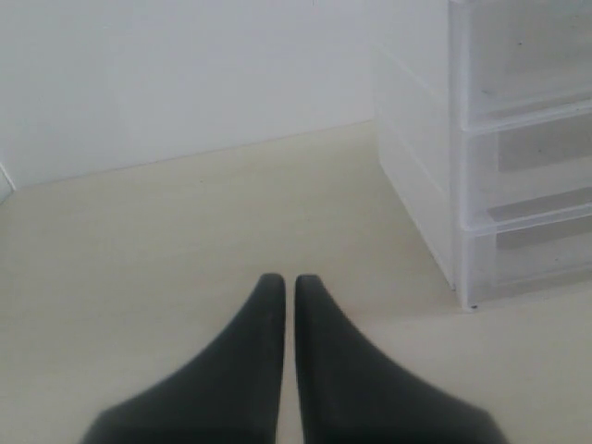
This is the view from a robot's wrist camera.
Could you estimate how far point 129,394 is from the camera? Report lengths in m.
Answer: 0.317
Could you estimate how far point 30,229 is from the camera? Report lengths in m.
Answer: 0.545
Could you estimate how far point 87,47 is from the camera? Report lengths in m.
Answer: 0.560
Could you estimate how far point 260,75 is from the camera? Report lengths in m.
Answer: 0.594
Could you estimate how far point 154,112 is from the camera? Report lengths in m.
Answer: 0.609
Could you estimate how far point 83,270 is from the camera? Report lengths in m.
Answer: 0.451
